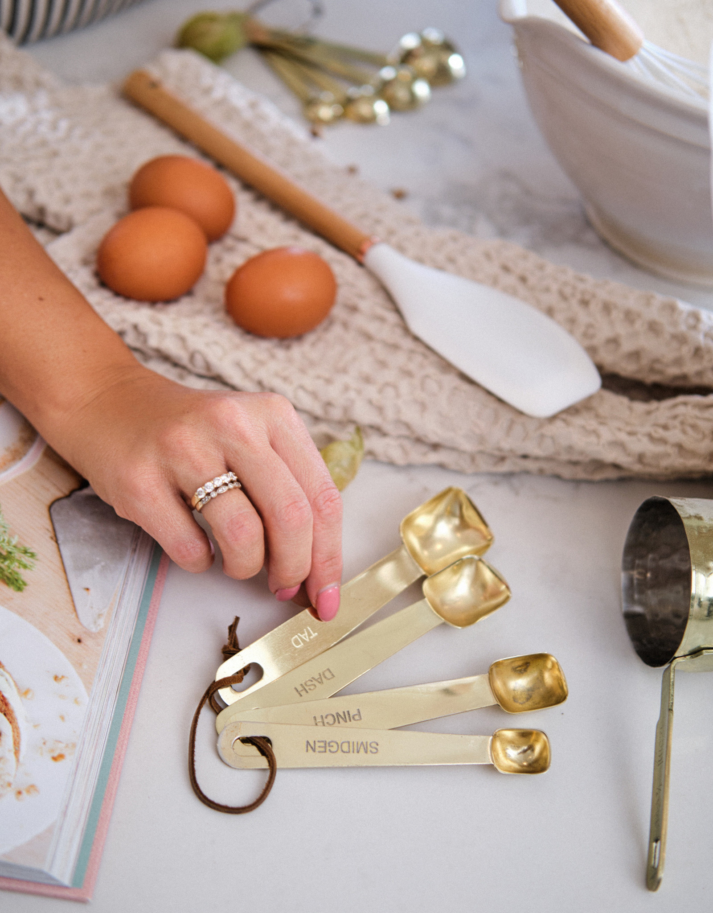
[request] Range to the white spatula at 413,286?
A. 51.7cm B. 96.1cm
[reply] A. 51.7cm
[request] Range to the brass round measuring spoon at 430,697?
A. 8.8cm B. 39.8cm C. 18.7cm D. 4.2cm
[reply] B. 39.8cm
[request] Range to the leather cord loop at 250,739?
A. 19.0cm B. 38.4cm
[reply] B. 38.4cm
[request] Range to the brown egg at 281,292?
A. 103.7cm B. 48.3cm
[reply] B. 48.3cm
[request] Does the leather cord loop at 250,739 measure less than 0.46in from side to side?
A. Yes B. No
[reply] B. No
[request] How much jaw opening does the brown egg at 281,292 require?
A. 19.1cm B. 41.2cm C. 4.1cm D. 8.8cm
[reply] C. 4.1cm
